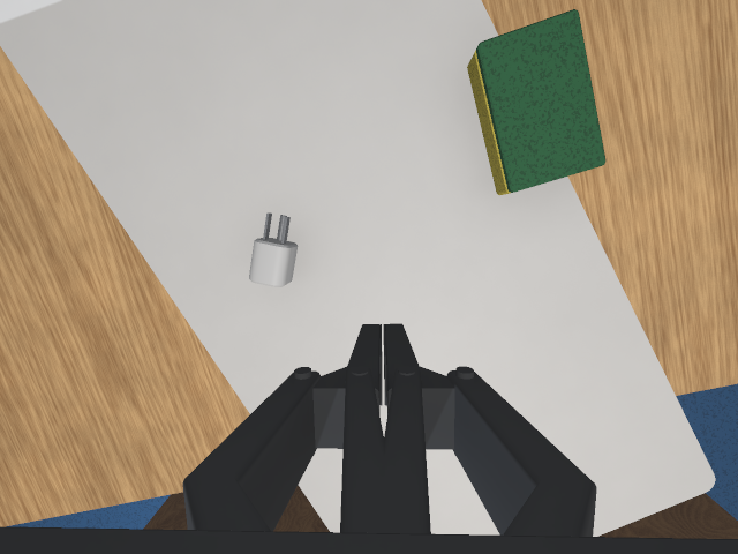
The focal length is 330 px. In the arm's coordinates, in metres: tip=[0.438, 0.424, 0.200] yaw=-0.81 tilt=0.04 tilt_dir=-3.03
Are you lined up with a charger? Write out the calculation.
Charger: at (273, 256)
Where the gripper would land: (385, 291)
Error right in the image ≈ -0.071 m
Error up in the image ≈ 0.031 m
Image right, in the arm's axes = (cos(yaw), sin(yaw)) = (cos(-0.81), sin(-0.81)) = (0.689, -0.724)
Image up, in the arm's axes = (-sin(yaw), cos(yaw)) = (0.724, 0.689)
Move = error right * image right + error up * image up = -0.071 * (0.689, -0.724) + 0.031 * (0.724, 0.689) = (-0.026, 0.073) m
Target = tip + move = (0.438, 0.424) + (-0.026, 0.073) = (0.412, 0.497) m
Distance to move = sqrt((-0.026)^2 + 0.073^2) = 0.077 m
Lined up (within 0.02 m)? 0.077 >= 0.02, so no
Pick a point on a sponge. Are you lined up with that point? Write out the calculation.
Sponge: at (536, 104)
Where the gripper would land: (385, 291)
Error right in the image ≈ 0.090 m
Error up in the image ≈ 0.118 m
Image right, in the arm's axes = (cos(yaw), sin(yaw)) = (cos(-0.81), sin(-0.81)) = (0.689, -0.724)
Image up, in the arm's axes = (-sin(yaw), cos(yaw)) = (0.724, 0.689)
Move = error right * image right + error up * image up = 0.090 * (0.689, -0.724) + 0.118 * (0.724, 0.689) = (0.147, 0.016) m
Target = tip + move = (0.438, 0.424) + (0.147, 0.016) = (0.585, 0.440) m
Distance to move = sqrt(0.147^2 + 0.016^2) = 0.148 m
Lined up (within 0.02 m)? 0.148 >= 0.02, so no
